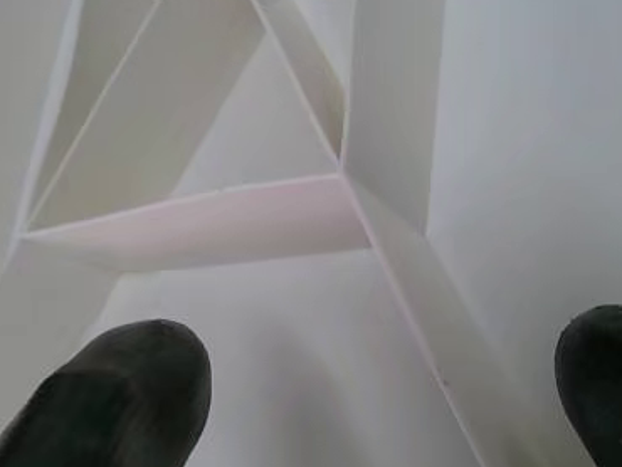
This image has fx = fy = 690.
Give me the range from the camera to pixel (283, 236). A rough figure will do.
168 millimeters.
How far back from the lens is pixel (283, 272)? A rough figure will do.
175 millimeters.
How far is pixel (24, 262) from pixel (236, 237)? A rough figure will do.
72 millimeters.
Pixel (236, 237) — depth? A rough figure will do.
175 millimeters.
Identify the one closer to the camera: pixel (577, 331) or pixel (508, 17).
Pixel (577, 331).
